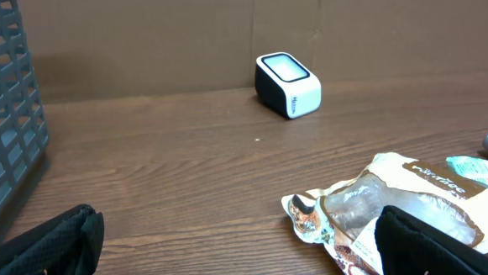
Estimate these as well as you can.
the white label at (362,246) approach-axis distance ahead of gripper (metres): 0.099
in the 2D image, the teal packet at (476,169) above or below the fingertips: above
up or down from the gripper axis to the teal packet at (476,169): down
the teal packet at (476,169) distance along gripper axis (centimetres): 20.1
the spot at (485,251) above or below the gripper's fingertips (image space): below
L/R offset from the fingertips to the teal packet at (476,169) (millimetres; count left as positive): -299
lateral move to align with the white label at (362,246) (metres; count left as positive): -0.118
